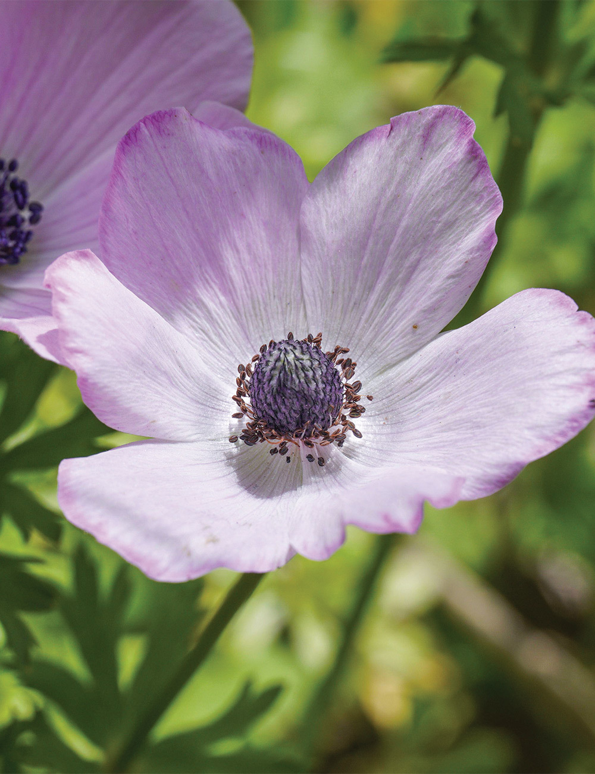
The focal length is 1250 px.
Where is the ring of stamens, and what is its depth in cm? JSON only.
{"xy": [311, 430], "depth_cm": 16.8}
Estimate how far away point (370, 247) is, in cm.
16.7
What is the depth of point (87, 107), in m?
0.19
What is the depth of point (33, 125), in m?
0.19
